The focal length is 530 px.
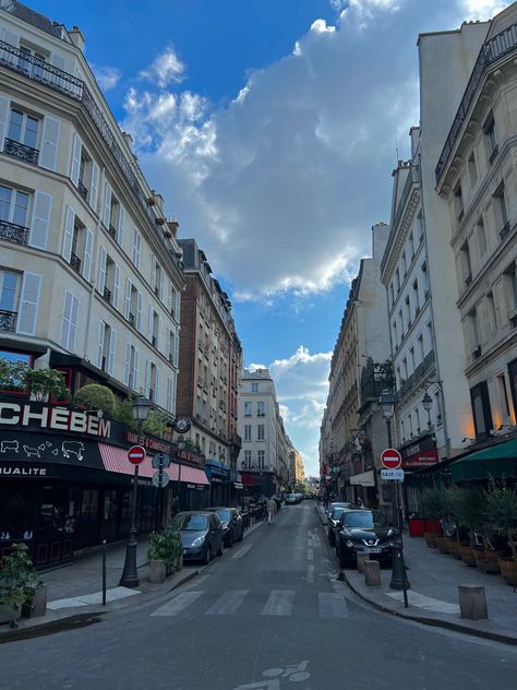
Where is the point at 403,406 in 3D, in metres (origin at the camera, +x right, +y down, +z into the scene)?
(8.98, 3.83, 33.16)

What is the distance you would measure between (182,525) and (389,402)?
334 inches

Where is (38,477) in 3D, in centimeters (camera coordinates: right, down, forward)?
(-542, 327, 1316)

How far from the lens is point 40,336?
16.2 meters

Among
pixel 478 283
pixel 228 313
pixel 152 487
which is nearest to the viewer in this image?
pixel 478 283

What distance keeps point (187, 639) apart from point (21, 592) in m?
2.96

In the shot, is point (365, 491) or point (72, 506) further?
point (365, 491)

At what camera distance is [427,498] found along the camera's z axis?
1839 centimetres

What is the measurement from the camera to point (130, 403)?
1911 cm

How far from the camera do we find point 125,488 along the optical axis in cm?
2147

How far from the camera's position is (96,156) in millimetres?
20609

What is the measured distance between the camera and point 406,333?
31.3m

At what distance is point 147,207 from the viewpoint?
88.4 ft

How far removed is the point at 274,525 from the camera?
1326 inches

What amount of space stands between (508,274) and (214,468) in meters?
27.0

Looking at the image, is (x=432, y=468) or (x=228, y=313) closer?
(x=432, y=468)

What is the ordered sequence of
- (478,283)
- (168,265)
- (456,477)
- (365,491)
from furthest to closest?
(365,491) → (168,265) → (478,283) → (456,477)

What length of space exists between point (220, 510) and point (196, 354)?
17.1m

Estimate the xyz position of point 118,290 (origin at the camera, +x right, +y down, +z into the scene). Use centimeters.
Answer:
(-600, -231, 2283)

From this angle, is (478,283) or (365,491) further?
(365,491)

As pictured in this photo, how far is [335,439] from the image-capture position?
7775 centimetres

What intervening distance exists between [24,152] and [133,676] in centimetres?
1636

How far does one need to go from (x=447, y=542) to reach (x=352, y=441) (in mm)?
32918
